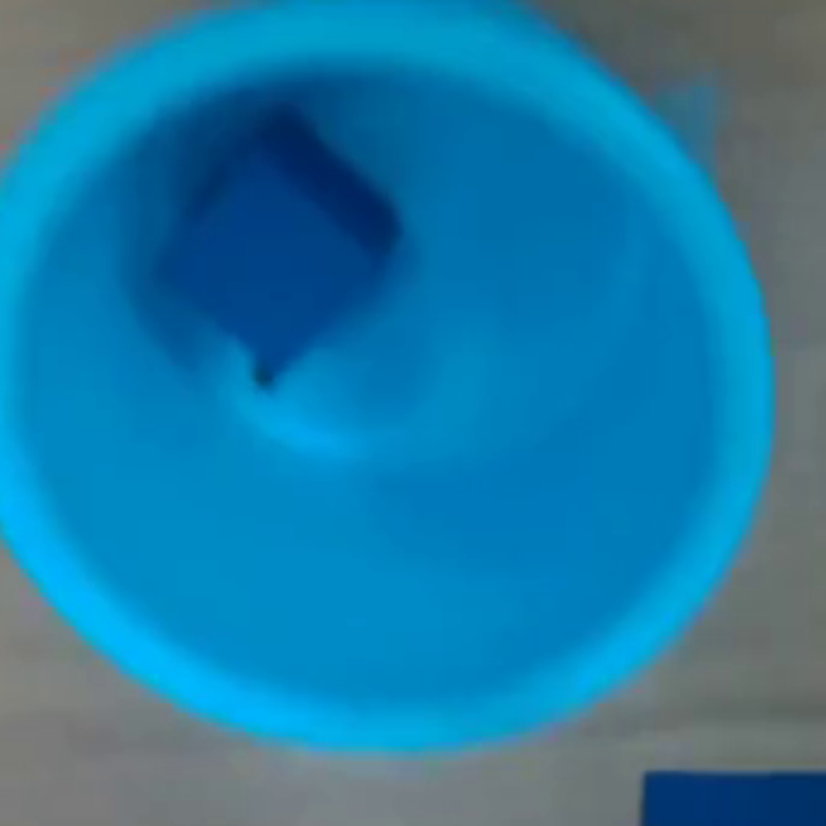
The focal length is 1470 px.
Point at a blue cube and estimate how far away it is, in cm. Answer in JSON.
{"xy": [287, 239], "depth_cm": 21.2}
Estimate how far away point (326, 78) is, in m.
0.226
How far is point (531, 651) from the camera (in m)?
0.204
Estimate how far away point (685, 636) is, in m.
0.283
